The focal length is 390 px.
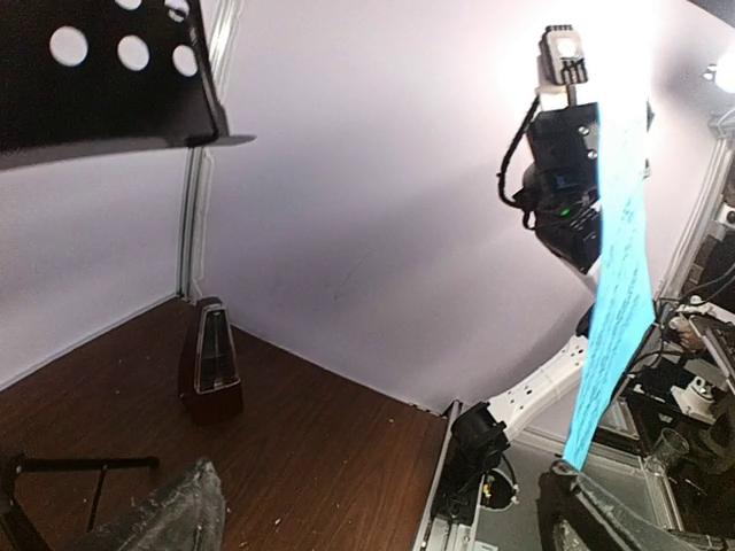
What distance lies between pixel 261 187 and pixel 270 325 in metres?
0.32

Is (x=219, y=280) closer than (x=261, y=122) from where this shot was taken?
No

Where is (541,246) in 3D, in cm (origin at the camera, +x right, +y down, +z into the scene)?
(29.4, -7.4, 64.7)

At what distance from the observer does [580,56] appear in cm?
25.5

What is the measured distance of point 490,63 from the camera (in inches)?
22.54

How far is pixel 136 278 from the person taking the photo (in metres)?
0.75

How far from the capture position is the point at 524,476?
0.63 m

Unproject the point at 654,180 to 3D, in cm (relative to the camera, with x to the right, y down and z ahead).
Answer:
(48.0, -18.5, 53.5)

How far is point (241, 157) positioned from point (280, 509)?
0.69 m

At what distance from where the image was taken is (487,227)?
0.67m

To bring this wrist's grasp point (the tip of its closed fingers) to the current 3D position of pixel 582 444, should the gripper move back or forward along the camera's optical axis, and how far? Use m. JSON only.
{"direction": "forward", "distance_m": 0.087}

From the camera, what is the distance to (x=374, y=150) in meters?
0.69

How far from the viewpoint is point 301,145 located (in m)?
0.73

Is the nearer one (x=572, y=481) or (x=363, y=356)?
(x=572, y=481)

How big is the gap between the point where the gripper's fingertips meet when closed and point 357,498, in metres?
0.51

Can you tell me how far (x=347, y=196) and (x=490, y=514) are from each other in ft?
2.06

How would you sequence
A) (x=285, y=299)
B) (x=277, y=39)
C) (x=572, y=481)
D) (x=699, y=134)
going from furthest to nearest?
1. (x=285, y=299)
2. (x=277, y=39)
3. (x=699, y=134)
4. (x=572, y=481)

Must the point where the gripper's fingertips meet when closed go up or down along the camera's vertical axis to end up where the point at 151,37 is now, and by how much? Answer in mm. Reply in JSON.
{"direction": "up", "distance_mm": 200}

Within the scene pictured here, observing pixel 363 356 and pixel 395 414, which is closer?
pixel 395 414

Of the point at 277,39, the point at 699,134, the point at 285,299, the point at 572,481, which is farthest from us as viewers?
the point at 285,299

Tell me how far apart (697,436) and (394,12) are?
136.7 cm

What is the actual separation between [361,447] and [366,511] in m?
0.13

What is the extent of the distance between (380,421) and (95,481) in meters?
0.50

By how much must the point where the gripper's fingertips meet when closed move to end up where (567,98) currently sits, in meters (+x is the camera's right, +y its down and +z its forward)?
(0.160, -0.213, 0.180)

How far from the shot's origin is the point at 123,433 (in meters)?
0.49

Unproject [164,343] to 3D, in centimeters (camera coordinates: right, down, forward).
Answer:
(-43.9, 11.7, 71.2)

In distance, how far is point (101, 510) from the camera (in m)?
0.36
